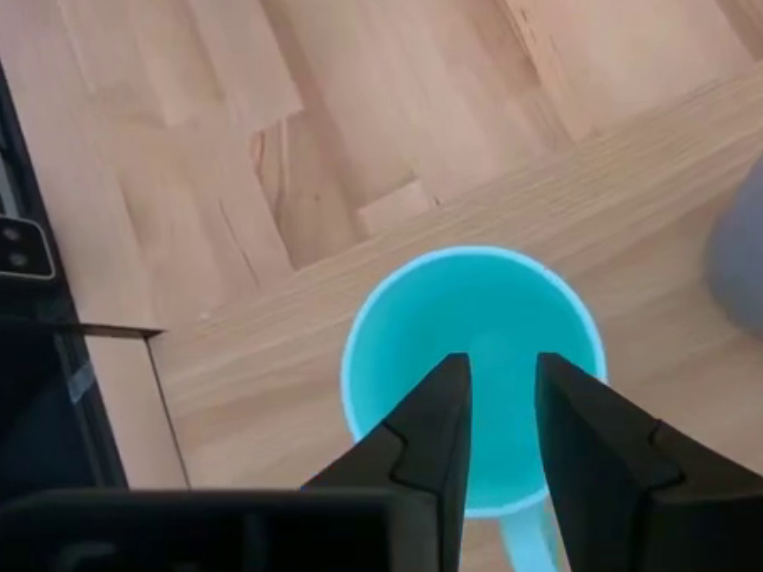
Prompt: Pushing the handle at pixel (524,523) from its right side in the image, would it travel toward the edge or the middle of the photo? Format: JSON
Response: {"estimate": "the middle"}

Prompt: Where should a highlight box go to cover the handle, left or right? Format: JSON
Response: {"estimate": "right"}

